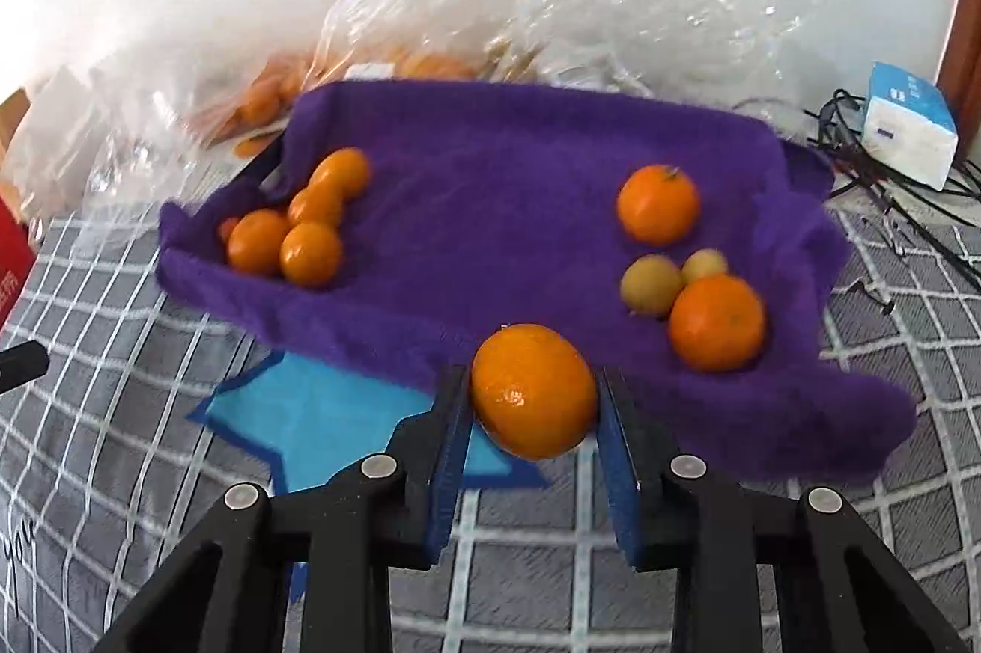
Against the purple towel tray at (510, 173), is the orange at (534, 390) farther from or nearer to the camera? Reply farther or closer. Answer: Closer.
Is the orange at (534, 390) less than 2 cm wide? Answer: No.
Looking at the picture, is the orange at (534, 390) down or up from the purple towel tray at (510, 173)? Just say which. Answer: Down.
